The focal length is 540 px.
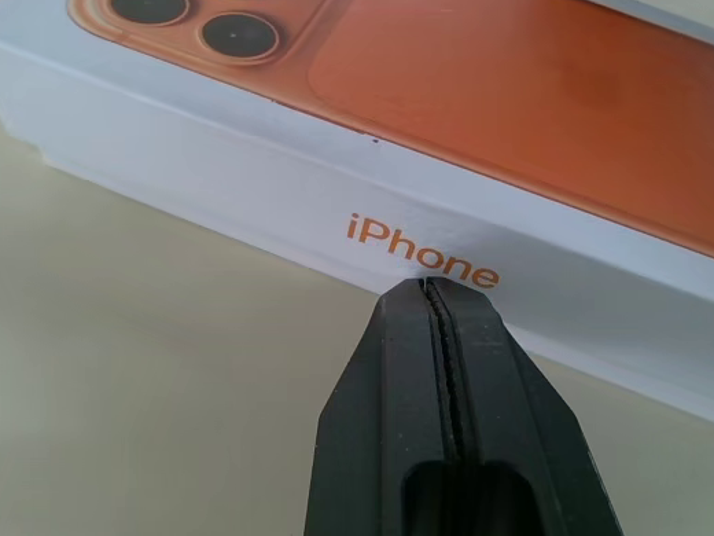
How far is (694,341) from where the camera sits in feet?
0.301

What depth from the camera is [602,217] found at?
88 mm

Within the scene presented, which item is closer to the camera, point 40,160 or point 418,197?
point 418,197

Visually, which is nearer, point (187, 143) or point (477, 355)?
point (477, 355)

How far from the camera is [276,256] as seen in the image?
115mm

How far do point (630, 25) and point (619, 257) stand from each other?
77 millimetres

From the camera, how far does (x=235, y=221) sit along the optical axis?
11.0 cm

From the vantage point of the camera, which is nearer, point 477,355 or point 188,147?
point 477,355

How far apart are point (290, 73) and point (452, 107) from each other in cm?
3.0

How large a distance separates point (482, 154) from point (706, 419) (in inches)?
3.03

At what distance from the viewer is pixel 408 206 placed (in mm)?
88

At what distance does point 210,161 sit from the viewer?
0.097 metres

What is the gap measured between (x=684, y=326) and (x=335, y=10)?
0.295 ft

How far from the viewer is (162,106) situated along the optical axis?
0.298 ft

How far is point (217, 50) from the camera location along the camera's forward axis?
0.321 ft

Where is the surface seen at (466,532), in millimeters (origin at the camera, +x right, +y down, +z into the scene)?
(12, 30, 61)

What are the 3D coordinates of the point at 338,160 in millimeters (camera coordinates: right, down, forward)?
(-3, -17, 87)

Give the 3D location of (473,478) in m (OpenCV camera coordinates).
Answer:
(0.013, 0.023, 0.059)

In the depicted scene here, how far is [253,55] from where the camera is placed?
0.098 meters

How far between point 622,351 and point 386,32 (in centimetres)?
7.8

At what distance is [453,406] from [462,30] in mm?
85
